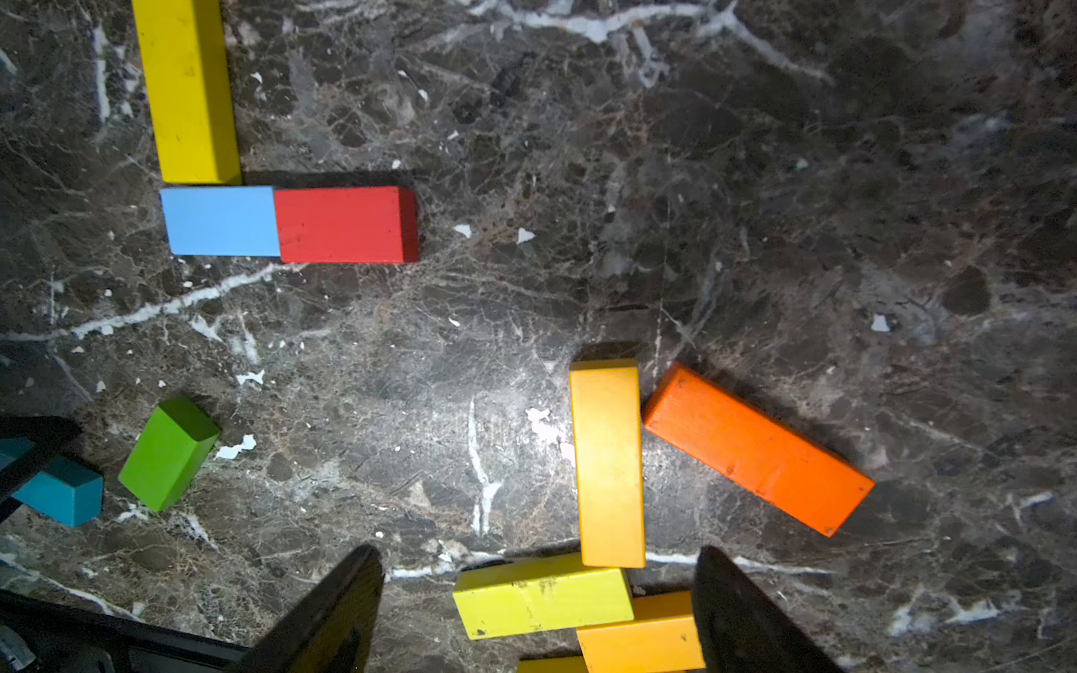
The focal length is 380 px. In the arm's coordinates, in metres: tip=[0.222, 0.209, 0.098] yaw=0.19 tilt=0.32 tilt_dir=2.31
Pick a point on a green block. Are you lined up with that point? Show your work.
Green block: at (181, 433)
Spot straight below the gripper: (567, 422)
Error right in the picture ≈ -0.203 m
Error up in the picture ≈ -0.015 m
Picture right, in the arm's axes = (cos(yaw), sin(yaw)) = (cos(0.19), sin(0.19)) = (0.982, 0.189)
Picture up, in the arm's axes = (-sin(yaw), cos(yaw)) = (-0.189, 0.982)
Move = error right × picture right + error up × picture up = -0.203 × (0.982, 0.189) + (-0.015) × (-0.189, 0.982) = (-0.197, -0.053) m
Goal = tip + move = (0.222, 0.209) + (-0.197, -0.053) = (0.025, 0.156) m
Distance to move = √((-0.197)² + (-0.053)²) = 0.204 m
Lined up (within 0.02 m)? 0.204 ≥ 0.02, so no
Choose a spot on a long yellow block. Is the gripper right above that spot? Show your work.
Long yellow block: at (181, 31)
Spot straight below the gripper: (567, 422)
Error right in the picture ≈ -0.161 m
Error up in the picture ≈ 0.156 m
Picture right, in the arm's axes = (cos(yaw), sin(yaw)) = (cos(0.19), sin(0.19)) = (0.982, 0.189)
Picture up, in the arm's axes = (-sin(yaw), cos(yaw)) = (-0.189, 0.982)
Move = error right × picture right + error up × picture up = -0.161 × (0.982, 0.189) + 0.156 × (-0.189, 0.982) = (-0.188, 0.123) m
Goal = tip + move = (0.222, 0.209) + (-0.188, 0.123) = (0.034, 0.332) m
Distance to move = √((-0.188)² + 0.123²) = 0.225 m
Lined up (within 0.02 m)? 0.225 ≥ 0.02, so no
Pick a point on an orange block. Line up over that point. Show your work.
Orange block: at (697, 416)
Spot straight below the gripper: (567, 422)
Error right in the picture ≈ 0.054 m
Error up in the picture ≈ 0.012 m
Picture right, in the arm's axes = (cos(yaw), sin(yaw)) = (cos(0.19), sin(0.19)) = (0.982, 0.189)
Picture up, in the arm's axes = (-sin(yaw), cos(yaw)) = (-0.189, 0.982)
Move = error right × picture right + error up × picture up = 0.054 × (0.982, 0.189) + 0.012 × (-0.189, 0.982) = (0.051, 0.022) m
Goal = tip + move = (0.222, 0.209) + (0.051, 0.022) = (0.273, 0.231) m
Distance to move = √(0.051² + 0.022²) = 0.056 m
Lined up before the move (within 0.02 m)? 0.056 ≥ 0.02, so no
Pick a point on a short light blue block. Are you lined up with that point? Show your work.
Short light blue block: at (219, 220)
Spot straight below the gripper: (567, 422)
Error right in the picture ≈ -0.158 m
Error up in the picture ≈ 0.086 m
Picture right, in the arm's axes = (cos(yaw), sin(yaw)) = (cos(0.19), sin(0.19)) = (0.982, 0.189)
Picture up, in the arm's axes = (-sin(yaw), cos(yaw)) = (-0.189, 0.982)
Move = error right × picture right + error up × picture up = -0.158 × (0.982, 0.189) + 0.086 × (-0.189, 0.982) = (-0.171, 0.055) m
Goal = tip + move = (0.222, 0.209) + (-0.171, 0.055) = (0.051, 0.264) m
Distance to move = √((-0.171)² + 0.055²) = 0.180 m
Lined up (within 0.02 m)? 0.180 ≥ 0.02, so no
